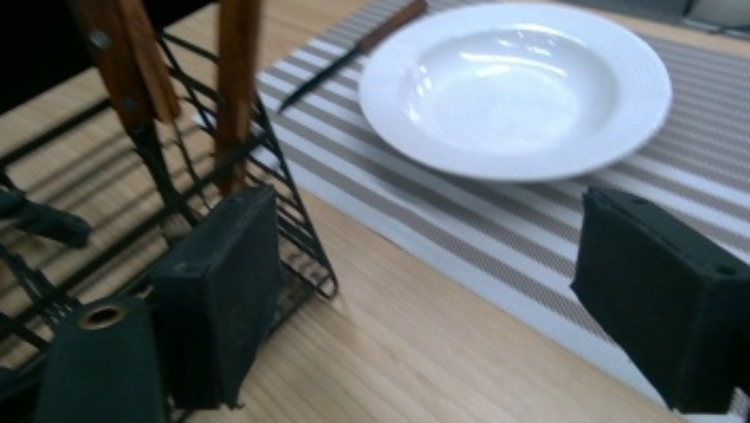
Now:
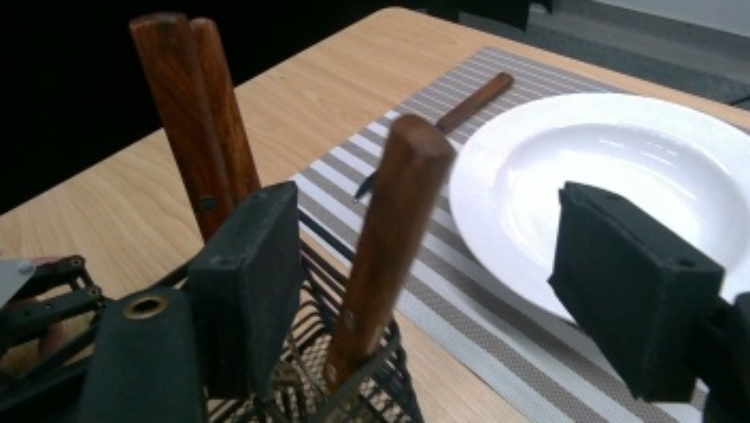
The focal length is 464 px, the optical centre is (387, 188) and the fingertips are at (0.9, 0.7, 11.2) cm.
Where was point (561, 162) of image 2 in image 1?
[465, 64]
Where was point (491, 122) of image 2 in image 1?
[400, 34]
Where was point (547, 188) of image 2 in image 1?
[451, 85]
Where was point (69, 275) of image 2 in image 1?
out of view
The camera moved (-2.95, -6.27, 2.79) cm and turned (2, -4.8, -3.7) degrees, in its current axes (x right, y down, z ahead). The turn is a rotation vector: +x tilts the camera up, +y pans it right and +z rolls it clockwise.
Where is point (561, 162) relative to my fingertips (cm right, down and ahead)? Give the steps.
Match in image 1: (465, 64)
Lens distortion: small
Corrected for the turn = (465, 64) rotated by (-2, 4.8, 3.7) degrees = (512, 86)
Disparity in y = 86 - 162 = -76 px
Pixels from centre = 86 - 188 = -102 px
Depth = (focal length * move down - pixels from centre * move ahead) / disparity = (464 * (-6.27) - (-102) * 2.79) / (-76) = (-2909.28 - (-284.58)) / (-76) = -2624.7 / (-76) = 34.5 cm
Right of the camera = (x - centre x) * depth / focal length = (561 - 387) * 34.5 / 464 = 12.9 cm
Down from the camera = (y - centre y) * depth / focal length = (162 - 188) * 34.5 / 464 = -1.9 cm
Offset = (right, down, depth) - fingertips = (12.9, -1.9, 34.5) - (0.9, 0.7, 11.2) = (12.0, -2.6, 23.3) cm
Is that point where the fingertips would close? no
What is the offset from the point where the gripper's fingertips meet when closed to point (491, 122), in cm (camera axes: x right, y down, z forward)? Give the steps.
Match in image 1: (400, 34)
Lens distortion: small
Corrected for the turn = (400, 34) rotated by (-2, 4.8, 3.7) degrees = (448, 53)
Disparity in y = 53 - 122 = -69 px
Pixels from centre = 53 - 188 = -135 px
Depth = (focal length * move down - pixels from centre * move ahead) / disparity = (464 * (-6.27) - (-135) * 2.79) / (-69) = (-2909.28 - (-376.65)) / (-69) = -2532.63 / (-69) = 36.7 cm
Right of the camera = (x - centre x) * depth / focal length = (491 - 387) * 36.7 / 464 = 8.2 cm
Down from the camera = (y - centre y) * depth / focal length = (122 - 188) * 36.7 / 464 = -5.2 cm
Offset = (right, down, depth) - fingertips = (8.2, -5.2, 36.7) - (0.9, 0.7, 11.2) = (7.3, -5.9, 25.5) cm
Is that point where the fingertips would close? no
